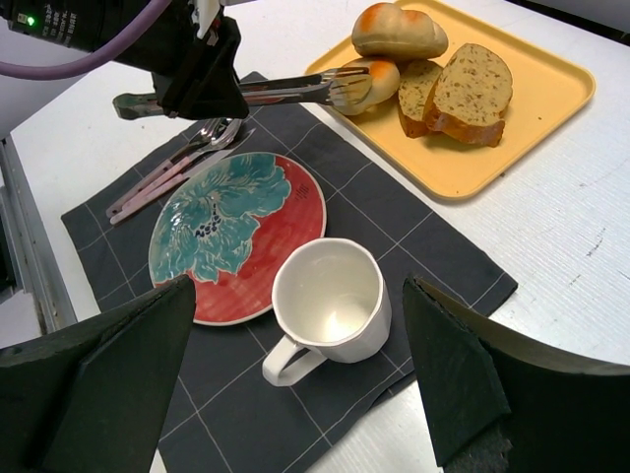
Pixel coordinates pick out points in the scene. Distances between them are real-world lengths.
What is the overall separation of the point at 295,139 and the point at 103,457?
46.5cm

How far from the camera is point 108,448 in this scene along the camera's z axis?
7.7 cm

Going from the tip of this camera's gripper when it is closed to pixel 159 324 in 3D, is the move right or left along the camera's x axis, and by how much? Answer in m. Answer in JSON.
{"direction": "left", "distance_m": 0.036}

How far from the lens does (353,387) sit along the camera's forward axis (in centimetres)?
34.5

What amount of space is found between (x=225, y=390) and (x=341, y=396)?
0.118 metres

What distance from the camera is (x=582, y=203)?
14.54 inches

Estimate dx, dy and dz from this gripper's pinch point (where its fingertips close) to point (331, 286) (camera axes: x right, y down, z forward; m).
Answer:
(0.021, 0.023, 0.198)

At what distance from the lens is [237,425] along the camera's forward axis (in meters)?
0.363

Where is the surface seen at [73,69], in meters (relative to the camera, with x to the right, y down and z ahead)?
(-0.169, -0.121, 0.267)

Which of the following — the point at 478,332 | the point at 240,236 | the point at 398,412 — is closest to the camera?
the point at 478,332

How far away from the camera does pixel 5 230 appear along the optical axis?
1.952ft

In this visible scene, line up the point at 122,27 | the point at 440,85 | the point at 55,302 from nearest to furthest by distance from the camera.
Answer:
the point at 122,27 < the point at 440,85 < the point at 55,302

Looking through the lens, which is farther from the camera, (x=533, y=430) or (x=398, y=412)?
(x=398, y=412)

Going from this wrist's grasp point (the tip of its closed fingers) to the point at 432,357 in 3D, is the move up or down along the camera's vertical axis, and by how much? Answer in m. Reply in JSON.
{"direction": "down", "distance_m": 0.020}

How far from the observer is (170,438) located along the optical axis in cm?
37.4

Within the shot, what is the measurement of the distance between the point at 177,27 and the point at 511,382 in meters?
0.332

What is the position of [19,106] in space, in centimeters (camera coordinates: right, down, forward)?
(-58.5, -26.7, 75.2)

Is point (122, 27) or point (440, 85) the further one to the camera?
point (440, 85)

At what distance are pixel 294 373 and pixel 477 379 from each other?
0.230 m

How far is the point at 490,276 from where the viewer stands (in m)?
0.355

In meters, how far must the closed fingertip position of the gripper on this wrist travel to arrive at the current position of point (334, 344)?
0.125

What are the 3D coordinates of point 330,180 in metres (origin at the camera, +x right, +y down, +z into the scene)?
(0.018, -0.073, 0.460)

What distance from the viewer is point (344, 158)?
0.468 meters

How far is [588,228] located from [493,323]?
1.076ft

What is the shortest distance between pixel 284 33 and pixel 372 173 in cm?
32.9

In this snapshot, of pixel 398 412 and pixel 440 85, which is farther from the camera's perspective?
pixel 440 85

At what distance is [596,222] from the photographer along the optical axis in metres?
0.358
